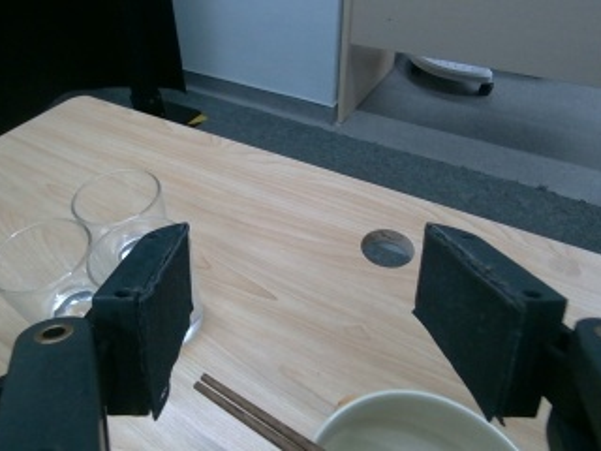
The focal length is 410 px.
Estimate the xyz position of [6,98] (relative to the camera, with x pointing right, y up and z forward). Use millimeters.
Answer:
(-1010, 437, 1318)

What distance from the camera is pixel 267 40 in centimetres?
158.5

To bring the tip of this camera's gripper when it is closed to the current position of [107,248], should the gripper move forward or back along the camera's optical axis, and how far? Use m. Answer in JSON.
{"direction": "forward", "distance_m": 0.183}

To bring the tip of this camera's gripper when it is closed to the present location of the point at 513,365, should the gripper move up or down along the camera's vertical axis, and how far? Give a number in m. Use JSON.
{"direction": "down", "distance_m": 0.017}

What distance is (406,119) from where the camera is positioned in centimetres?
167.1

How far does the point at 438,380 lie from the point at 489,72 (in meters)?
1.78

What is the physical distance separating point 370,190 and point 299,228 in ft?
0.32

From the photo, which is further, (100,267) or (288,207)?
(288,207)

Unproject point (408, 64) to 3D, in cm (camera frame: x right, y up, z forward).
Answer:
(51.9, 78.0, 201.9)

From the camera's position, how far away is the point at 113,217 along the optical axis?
0.34 m

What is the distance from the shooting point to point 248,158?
50.2cm

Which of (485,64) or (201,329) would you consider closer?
(201,329)

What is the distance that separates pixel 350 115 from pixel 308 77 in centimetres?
23.0

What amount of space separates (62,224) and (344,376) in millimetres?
246

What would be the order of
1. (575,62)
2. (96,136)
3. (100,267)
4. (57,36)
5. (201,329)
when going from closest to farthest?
(100,267) → (201,329) → (96,136) → (575,62) → (57,36)

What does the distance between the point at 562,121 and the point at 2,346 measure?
74.36 inches

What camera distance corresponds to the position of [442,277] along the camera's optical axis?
9.1 centimetres

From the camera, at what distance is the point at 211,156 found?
50.5 cm

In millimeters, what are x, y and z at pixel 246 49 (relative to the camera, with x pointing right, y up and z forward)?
(-221, 720, 1657)

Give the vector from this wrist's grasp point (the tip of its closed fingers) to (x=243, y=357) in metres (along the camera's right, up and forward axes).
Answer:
(-0.045, -0.097, 0.202)

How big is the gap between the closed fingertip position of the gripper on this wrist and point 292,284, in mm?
257

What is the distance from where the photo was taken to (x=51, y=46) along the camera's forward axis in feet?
4.55

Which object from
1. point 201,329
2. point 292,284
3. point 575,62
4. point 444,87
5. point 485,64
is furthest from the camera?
point 444,87

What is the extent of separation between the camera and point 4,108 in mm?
1325

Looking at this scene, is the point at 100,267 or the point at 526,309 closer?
the point at 526,309

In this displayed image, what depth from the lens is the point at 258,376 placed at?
11.96 inches
